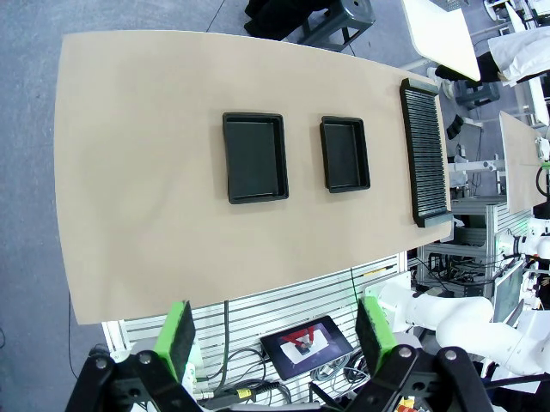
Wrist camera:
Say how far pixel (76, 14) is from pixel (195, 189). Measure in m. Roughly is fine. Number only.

1.36

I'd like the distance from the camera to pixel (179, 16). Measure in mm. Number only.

1366

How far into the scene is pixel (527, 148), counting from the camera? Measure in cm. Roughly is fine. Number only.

162

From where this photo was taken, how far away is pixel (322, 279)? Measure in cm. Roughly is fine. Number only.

93

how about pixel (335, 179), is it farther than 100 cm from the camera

No.

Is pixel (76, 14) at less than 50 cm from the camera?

No.

